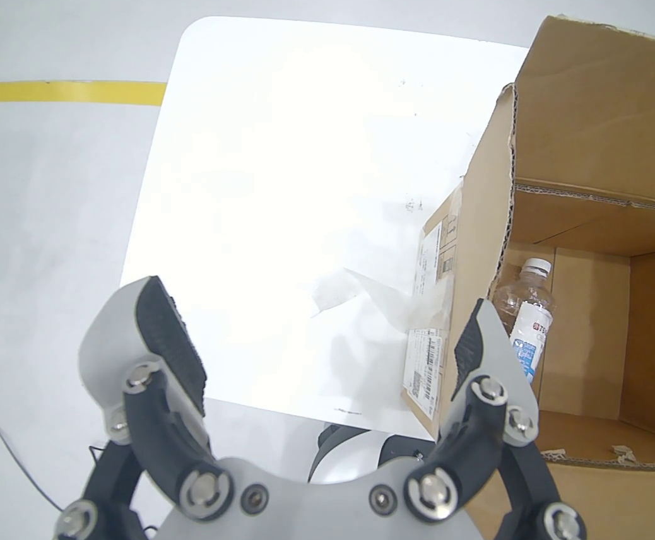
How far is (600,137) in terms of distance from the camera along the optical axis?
0.713 feet

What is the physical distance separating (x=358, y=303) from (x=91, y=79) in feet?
5.04

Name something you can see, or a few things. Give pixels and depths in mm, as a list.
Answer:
- box (585,235): 344 mm

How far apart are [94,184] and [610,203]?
1.47 m

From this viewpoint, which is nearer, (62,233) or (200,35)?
(200,35)

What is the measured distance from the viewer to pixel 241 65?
47.2cm

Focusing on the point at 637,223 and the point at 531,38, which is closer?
the point at 637,223

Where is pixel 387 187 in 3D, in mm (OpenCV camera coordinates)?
(85, -118, 436)

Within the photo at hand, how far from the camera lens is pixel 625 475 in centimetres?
21.9

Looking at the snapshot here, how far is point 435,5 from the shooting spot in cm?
113.6

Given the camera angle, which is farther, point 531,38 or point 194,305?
point 531,38

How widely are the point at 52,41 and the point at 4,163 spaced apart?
23.22 inches

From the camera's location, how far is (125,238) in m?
1.09

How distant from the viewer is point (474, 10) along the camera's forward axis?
1.13m

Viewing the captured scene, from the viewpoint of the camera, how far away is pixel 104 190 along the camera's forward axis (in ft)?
3.68

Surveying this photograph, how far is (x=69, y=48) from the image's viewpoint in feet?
4.01

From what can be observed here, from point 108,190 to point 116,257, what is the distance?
0.27 m

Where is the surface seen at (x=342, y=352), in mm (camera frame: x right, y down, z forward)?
(21, 112, 407)
